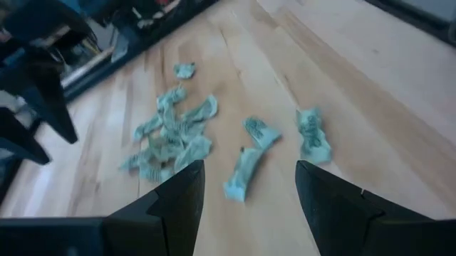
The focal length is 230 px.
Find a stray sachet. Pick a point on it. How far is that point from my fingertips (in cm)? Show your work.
Where the fingertips would meet: at (251, 170), depth ≈ 11.0 cm
Stray sachet: at (236, 185), depth ≈ 22.2 cm
Ahead = object depth - fingertip depth = 22.2 - 11.0 = 11.2 cm
Right of the fingertips ≈ -0.4 cm
Down from the fingertips ≈ 3.5 cm
Total distance = sqrt(ahead^2 + right^2 + down^2) = sqrt(11.2^2 + (-0.4)^2 + 3.5^2) = 11.7 cm
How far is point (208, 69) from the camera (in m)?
0.37
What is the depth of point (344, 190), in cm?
7.3
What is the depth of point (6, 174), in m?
0.49
